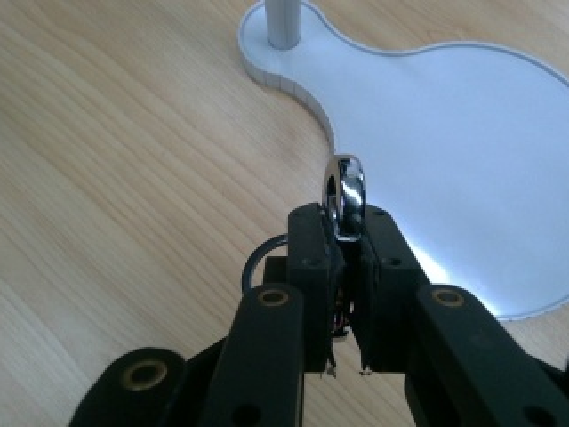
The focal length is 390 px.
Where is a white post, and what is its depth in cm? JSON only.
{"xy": [287, 38], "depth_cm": 23.2}
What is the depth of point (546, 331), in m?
0.216
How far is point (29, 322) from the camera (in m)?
0.216
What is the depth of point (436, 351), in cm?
6.2
